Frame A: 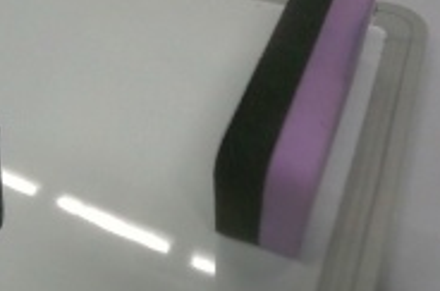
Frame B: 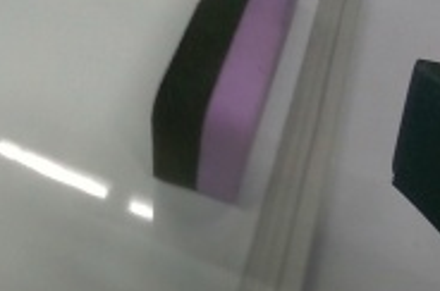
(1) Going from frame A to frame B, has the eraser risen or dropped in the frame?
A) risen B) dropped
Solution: A) risen
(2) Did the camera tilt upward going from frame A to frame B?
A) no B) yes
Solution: A) no
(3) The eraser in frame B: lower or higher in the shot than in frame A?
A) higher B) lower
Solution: A) higher
